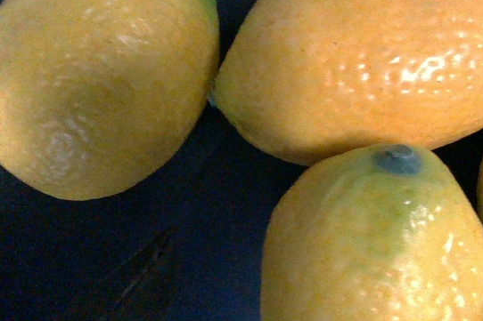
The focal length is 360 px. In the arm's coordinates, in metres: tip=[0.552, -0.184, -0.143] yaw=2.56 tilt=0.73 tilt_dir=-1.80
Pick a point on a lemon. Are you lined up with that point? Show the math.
Lemon: at (384, 274)
Spot straight below the gripper: (313, 241)
Offset right in the image ≈ 0.020 m
Offset up in the image ≈ -0.003 m
Image right, in the arm's axes = (cos(yaw), sin(yaw)) = (cos(2.56), sin(2.56)) = (-0.836, 0.549)
Image up, in the arm's axes = (-sin(yaw), cos(yaw)) = (-0.549, -0.836)
Move = offset right × image right + offset up × image up = 0.020 × (-0.836, 0.549) + (-0.003) × (-0.549, -0.836) = (-0.015, 0.013) m
New position = tip + move = (0.552, -0.184) + (-0.015, 0.013) = (0.537, -0.171) m
Distance to move = √((-0.015)² + 0.013²) = 0.01985 m
Lined up (within 0.02 m)? 0.01985 < 0.02, so yes
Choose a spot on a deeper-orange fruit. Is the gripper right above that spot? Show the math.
Deeper-orange fruit: at (374, 52)
Spot straight below the gripper: (313, 241)
Offset right in the image ≈ 0.019 m
Offset up in the image ≈ 0.040 m
Image right, in the arm's axes = (cos(yaw), sin(yaw)) = (cos(2.56), sin(2.56)) = (-0.836, 0.549)
Image up, in the arm's axes = (-sin(yaw), cos(yaw)) = (-0.549, -0.836)
Move = offset right × image right + offset up × image up = 0.019 × (-0.836, 0.549) + 0.040 × (-0.549, -0.836) = (-0.038, -0.023) m
New position = tip + move = (0.552, -0.184) + (-0.038, -0.023) = (0.514, -0.207) m
Distance to move = √((-0.038)² + (-0.023)²) = 0.044 m
Lined up (within 0.02 m)? 0.044 ≥ 0.02, so no
